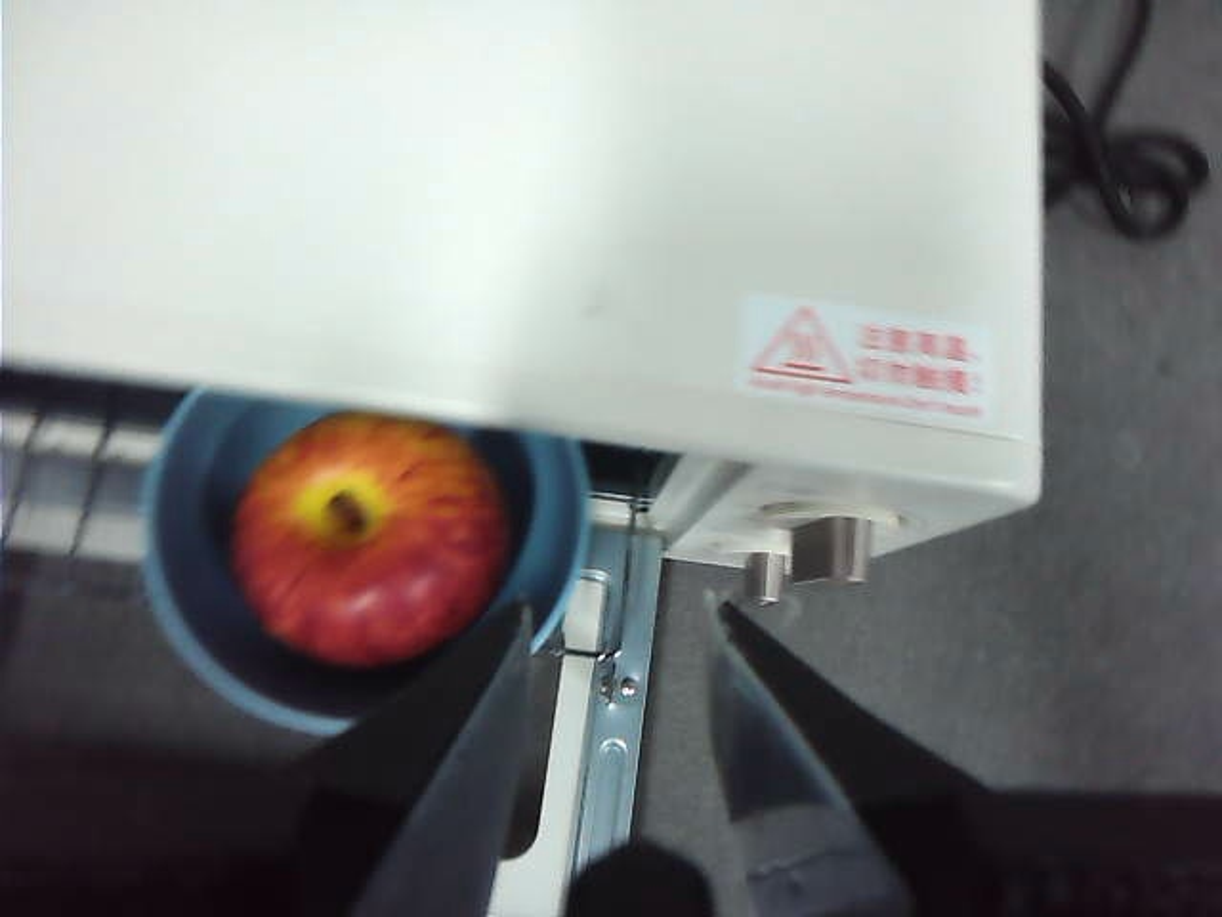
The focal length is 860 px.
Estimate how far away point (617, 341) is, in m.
0.18
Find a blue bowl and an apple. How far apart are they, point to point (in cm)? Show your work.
Blue bowl: at (218, 434), depth ≈ 23.8 cm
Apple: at (371, 526), depth ≈ 22.4 cm
Difference across the image ≈ 5.2 cm
Depth difference = 23.8 - 22.4 = 1.4 cm
Distance = √(difference across the image² + depth difference²) = √(5.2² + 1.4²) = 5.4 cm
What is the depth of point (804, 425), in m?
0.18
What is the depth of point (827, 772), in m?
0.08
